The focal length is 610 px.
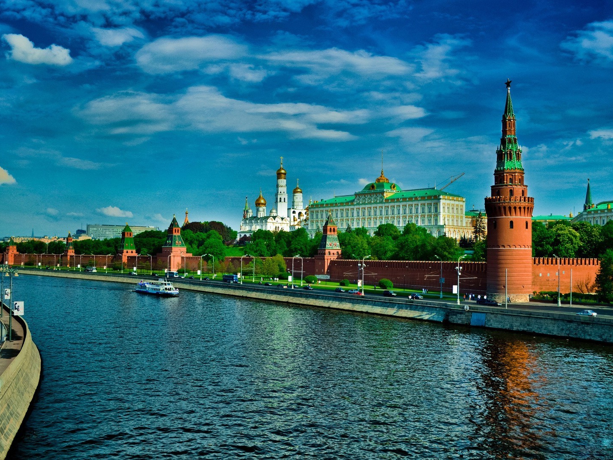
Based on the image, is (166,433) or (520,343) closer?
(166,433)

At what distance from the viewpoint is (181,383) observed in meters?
32.8

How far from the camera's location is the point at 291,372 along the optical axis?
118 ft

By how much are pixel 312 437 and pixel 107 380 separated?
13.6m

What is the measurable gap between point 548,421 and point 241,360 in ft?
62.6

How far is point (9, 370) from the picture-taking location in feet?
85.2

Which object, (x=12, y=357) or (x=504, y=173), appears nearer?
(x=12, y=357)

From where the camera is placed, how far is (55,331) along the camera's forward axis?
50.1 m

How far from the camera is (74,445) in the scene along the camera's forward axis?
2317cm

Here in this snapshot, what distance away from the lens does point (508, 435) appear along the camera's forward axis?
2573 centimetres

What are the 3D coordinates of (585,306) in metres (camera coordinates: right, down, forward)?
(26.48, 7.31, 59.13)

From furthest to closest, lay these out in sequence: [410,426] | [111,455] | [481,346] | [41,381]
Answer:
[481,346] → [41,381] → [410,426] → [111,455]

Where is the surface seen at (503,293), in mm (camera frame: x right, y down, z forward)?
(20903, 6726, 65907)

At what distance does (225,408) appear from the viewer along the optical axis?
93.6ft

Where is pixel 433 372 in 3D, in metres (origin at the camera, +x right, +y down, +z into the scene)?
(7.51, 8.43, 36.58)

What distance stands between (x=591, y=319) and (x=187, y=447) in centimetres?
3626

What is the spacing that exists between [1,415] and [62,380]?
1034 cm

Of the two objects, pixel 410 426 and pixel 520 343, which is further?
pixel 520 343

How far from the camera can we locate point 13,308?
1776 inches

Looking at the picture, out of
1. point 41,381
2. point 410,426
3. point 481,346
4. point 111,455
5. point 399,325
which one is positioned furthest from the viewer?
point 399,325

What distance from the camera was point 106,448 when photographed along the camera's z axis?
23.0 meters

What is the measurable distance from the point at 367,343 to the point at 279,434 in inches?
878

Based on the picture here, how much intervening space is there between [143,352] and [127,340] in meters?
5.04
